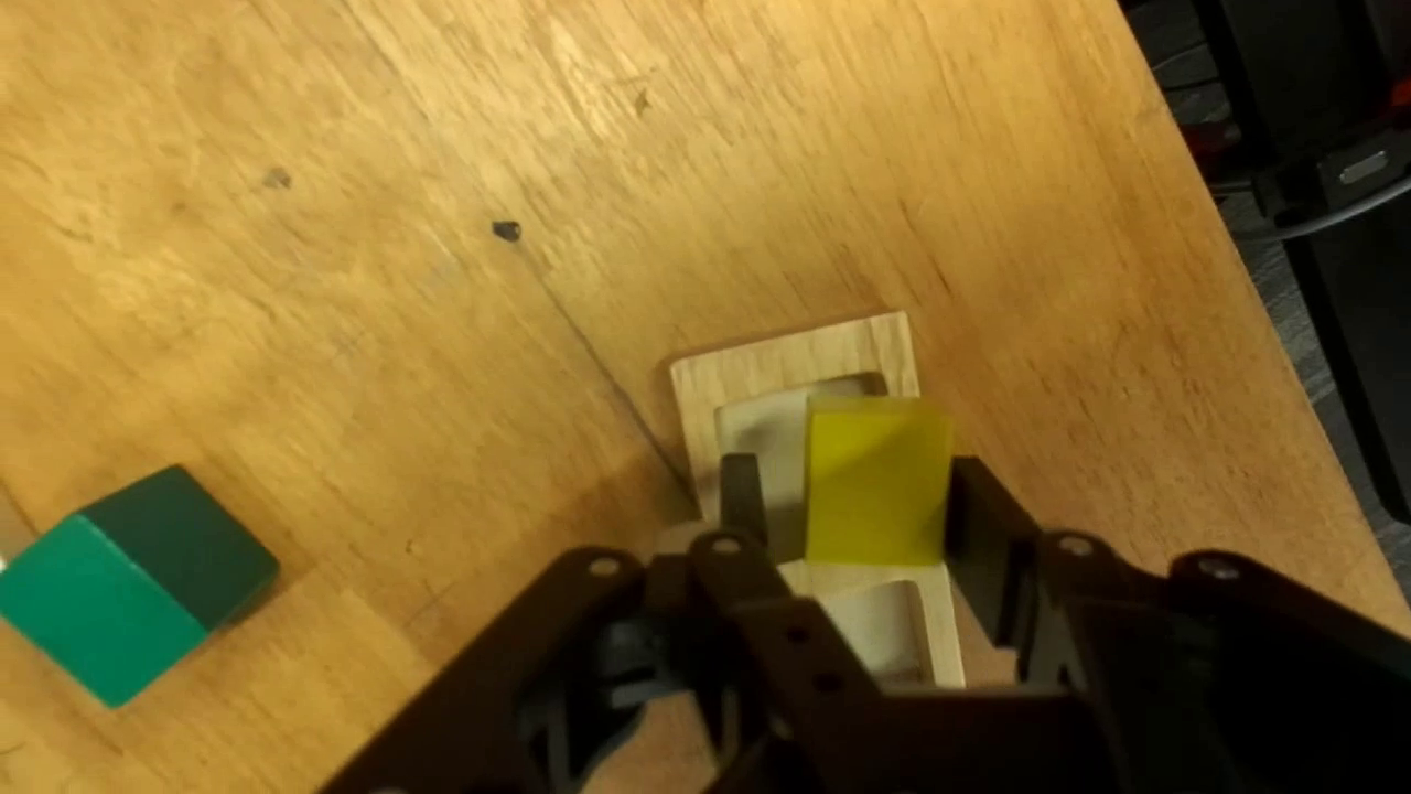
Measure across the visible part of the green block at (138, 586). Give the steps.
Real size ≈ 3.2 cm
Edge pixels: (79, 511), (188, 651)
Size in pixels = √((188 − 79)² + (651 − 511)²) = 177 px
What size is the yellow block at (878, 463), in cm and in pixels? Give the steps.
Real size ≈ 3.4 cm
Edge pixels: (875, 564), (881, 397)
Size in pixels = √((881 − 875)² + (564 − 397)²) = 167 px
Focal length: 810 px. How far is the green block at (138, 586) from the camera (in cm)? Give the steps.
Depth = focal length × real size ÷ size in pixels = 810 × 3.2 ÷ 177 = 14.6 cm
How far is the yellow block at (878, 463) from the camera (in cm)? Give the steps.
Depth = focal length × real size ÷ size in pixels = 810 × 3.4 ÷ 167 = 16.5 cm
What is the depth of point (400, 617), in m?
0.19
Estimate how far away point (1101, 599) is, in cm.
10.7
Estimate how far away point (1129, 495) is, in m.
0.20
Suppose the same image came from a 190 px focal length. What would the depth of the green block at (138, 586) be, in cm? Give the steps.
Depth = focal length × real size ÷ size in pixels = 190 × 3.2 ÷ 177 = 3.4 cm
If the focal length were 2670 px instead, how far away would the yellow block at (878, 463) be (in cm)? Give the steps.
Depth = focal length × real size ÷ size in pixels = 2670 × 3.4 ÷ 167 = 54.4 cm
